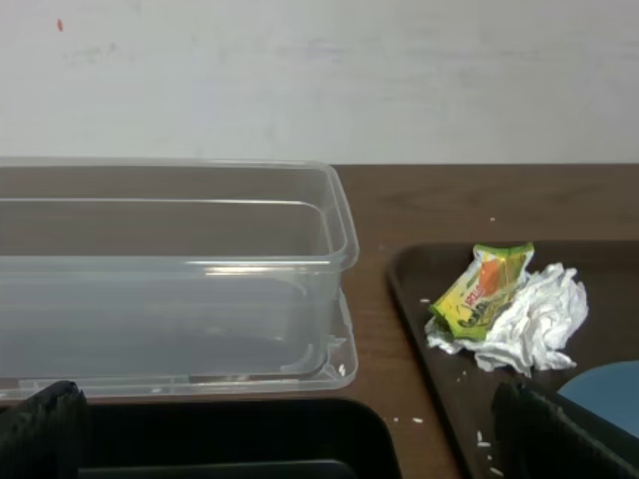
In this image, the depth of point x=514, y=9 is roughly 55.4 cm.
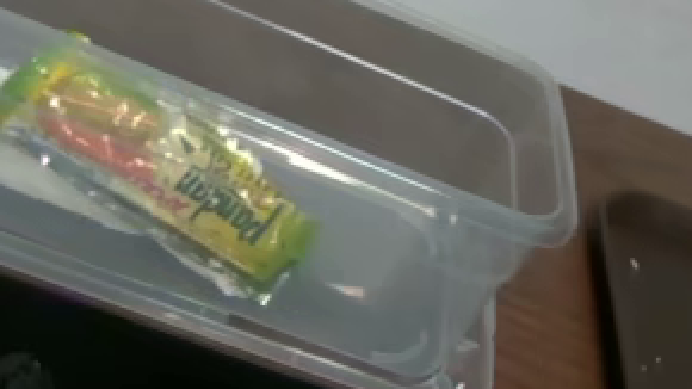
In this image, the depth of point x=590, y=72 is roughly 60.9 cm.
